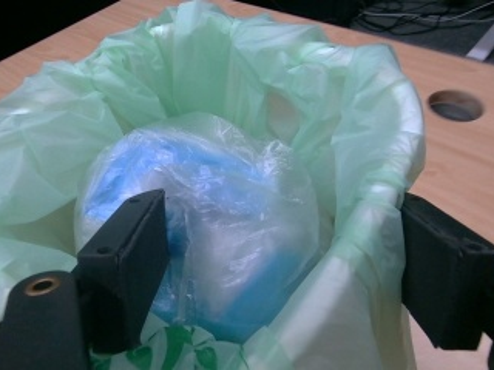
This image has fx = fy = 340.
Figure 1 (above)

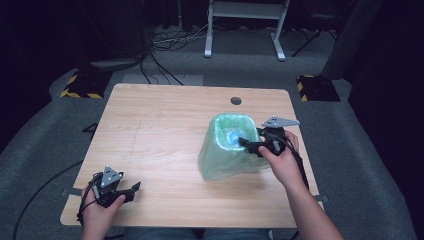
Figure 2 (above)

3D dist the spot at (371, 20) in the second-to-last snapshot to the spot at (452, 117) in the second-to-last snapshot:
1.64m
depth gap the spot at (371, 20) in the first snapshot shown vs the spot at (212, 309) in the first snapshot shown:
1.60m
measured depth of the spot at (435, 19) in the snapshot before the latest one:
1.66m
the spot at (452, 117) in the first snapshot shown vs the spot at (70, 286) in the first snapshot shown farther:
The spot at (452, 117) in the first snapshot shown
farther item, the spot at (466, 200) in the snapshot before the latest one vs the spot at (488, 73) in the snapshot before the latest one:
The spot at (488, 73) in the snapshot before the latest one
